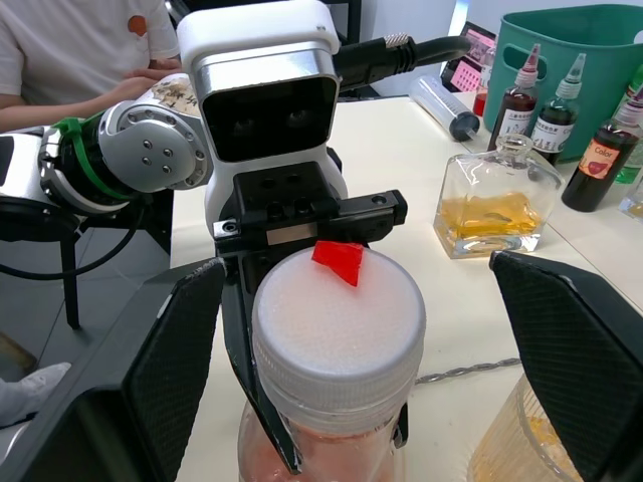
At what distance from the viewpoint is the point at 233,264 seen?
0.14 metres

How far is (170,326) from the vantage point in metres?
0.07

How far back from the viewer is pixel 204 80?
106 mm

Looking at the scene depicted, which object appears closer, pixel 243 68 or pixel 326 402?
pixel 326 402

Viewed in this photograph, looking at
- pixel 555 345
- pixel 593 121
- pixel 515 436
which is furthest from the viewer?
pixel 593 121

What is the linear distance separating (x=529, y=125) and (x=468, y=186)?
190 millimetres

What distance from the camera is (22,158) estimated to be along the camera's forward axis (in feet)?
0.84

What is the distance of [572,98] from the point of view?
42.9cm

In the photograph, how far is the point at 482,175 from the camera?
0.36 metres

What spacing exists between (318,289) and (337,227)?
2.20 inches

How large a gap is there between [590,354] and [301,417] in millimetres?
58

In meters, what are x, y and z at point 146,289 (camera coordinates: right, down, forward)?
(-0.033, 0.010, 0.074)

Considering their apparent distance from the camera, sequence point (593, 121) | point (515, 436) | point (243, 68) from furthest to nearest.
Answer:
1. point (593, 121)
2. point (515, 436)
3. point (243, 68)

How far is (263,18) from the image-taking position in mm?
109

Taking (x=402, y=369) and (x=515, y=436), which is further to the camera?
(x=515, y=436)

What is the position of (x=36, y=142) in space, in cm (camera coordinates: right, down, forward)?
(-19.0, -6.3, 26.1)

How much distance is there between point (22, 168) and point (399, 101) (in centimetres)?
55.3

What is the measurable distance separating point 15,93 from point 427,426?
3.369ft

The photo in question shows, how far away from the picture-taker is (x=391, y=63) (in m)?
0.16

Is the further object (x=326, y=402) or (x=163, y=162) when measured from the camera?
(x=163, y=162)

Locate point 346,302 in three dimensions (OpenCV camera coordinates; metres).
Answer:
(0.006, 0.015, 0.092)

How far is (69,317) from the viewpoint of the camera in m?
1.13

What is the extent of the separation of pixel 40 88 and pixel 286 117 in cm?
103.7
